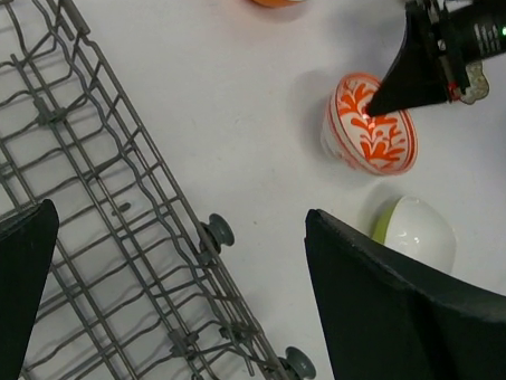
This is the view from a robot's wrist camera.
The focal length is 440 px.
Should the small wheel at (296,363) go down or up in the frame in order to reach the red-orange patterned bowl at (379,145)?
up
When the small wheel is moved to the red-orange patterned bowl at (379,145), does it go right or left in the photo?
right
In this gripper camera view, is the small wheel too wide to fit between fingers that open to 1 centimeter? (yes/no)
Yes.
